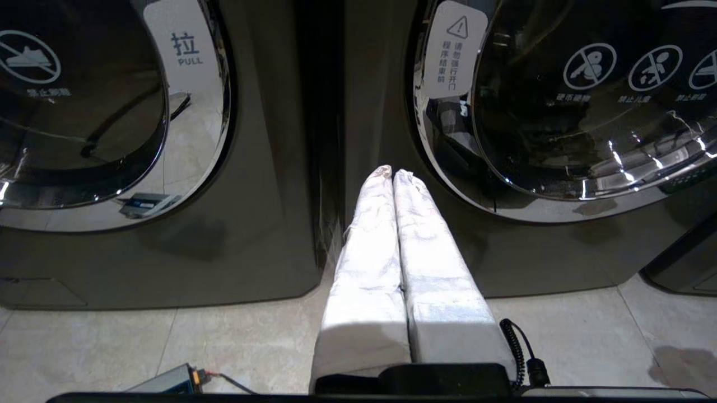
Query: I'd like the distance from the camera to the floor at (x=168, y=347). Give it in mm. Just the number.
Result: 719
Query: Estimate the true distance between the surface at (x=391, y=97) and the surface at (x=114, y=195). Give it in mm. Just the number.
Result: 382
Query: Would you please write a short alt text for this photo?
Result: A wrist-camera view of a two-fingered gripper pointing towards two front-loading machines with round doors on a tiled floor.
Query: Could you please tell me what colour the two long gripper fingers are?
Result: The gripper fingers are white.
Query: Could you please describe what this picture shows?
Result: The picture looks down past a gripper's two wrapped fingers at a pair of dark front-loading machines, which look like washers or dryers, with round glossy doors and Chinese labels, standing on a light tiled floor.
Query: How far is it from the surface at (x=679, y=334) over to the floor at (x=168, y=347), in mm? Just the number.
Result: 1059
